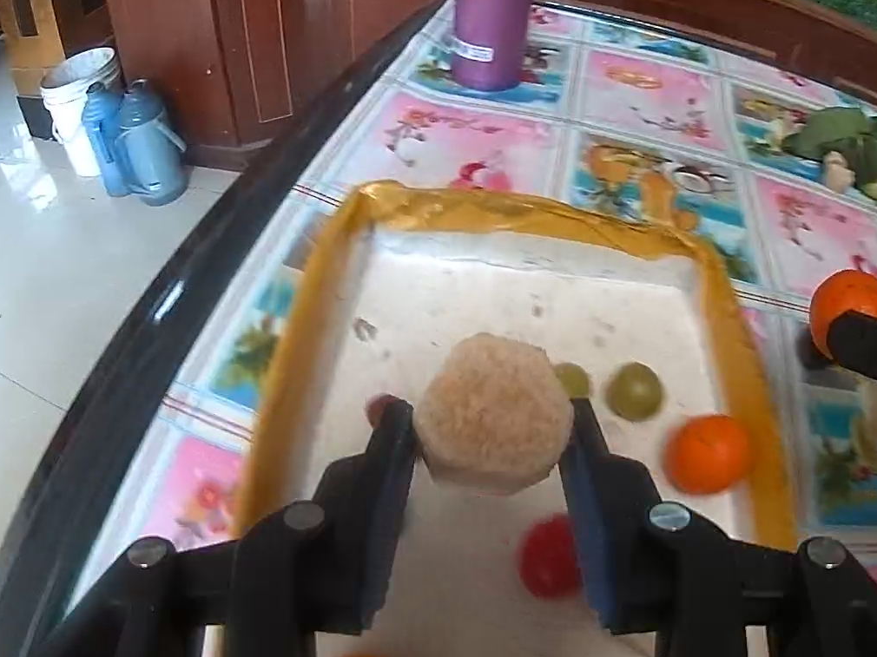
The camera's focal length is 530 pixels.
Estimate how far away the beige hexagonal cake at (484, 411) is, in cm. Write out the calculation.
Actual span ~ 3.0 cm
Endpoints: (420, 399), (571, 429)
Span in the image = sqrt((571 - 420)**2 + (429 - 399)**2) = 154 px
Depth = focal length * actual span / span in the image = 530 * 3.0 / 154 = 10.3 cm
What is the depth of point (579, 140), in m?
0.378
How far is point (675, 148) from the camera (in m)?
0.387
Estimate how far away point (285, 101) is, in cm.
140.3
